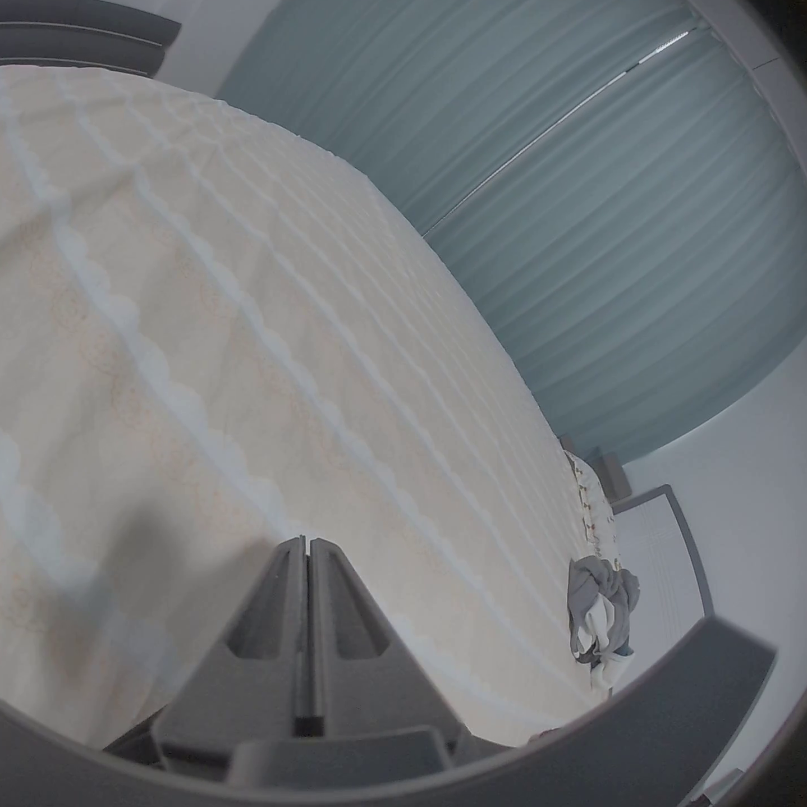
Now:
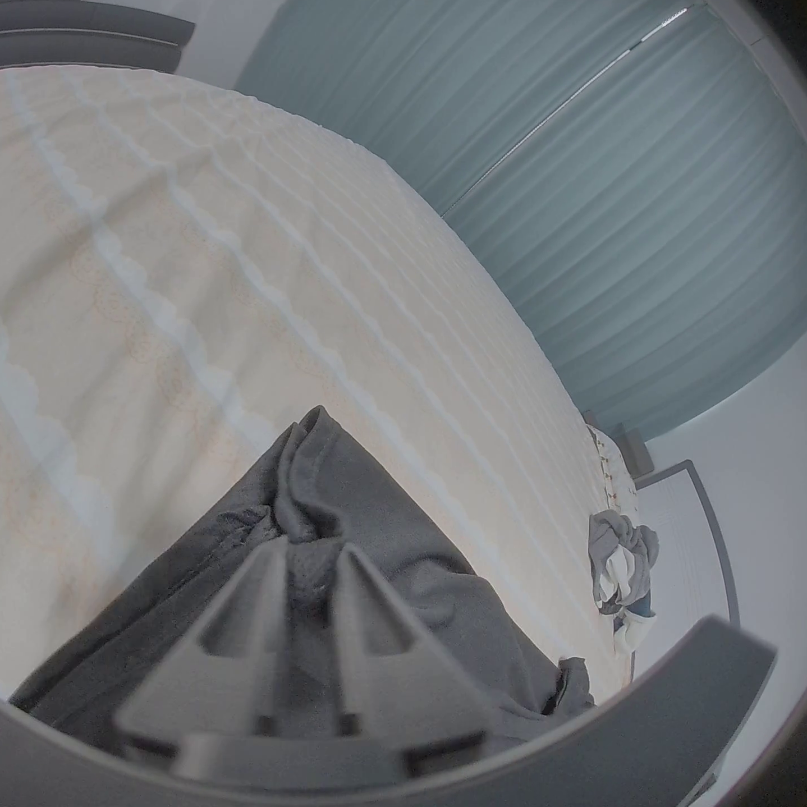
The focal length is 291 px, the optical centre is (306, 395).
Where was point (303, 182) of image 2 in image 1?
[261, 204]
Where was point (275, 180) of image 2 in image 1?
[222, 204]
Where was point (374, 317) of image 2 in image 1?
[335, 401]
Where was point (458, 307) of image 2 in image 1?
[442, 352]
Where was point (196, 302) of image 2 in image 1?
[54, 439]
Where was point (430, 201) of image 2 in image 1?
[413, 219]
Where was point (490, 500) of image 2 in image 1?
[468, 611]
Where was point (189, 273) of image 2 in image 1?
[50, 385]
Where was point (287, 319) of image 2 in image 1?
[198, 440]
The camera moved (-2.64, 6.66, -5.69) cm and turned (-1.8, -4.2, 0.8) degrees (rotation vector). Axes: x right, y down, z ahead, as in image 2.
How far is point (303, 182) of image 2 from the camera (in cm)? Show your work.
Match in image 1: (261, 204)
Lens distortion: too large to triangulate
Estimated depth: about 32.5 cm
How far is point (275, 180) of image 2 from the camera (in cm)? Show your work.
Match in image 1: (222, 204)
Lens distortion: too large to triangulate
Estimated depth: about 28.3 cm
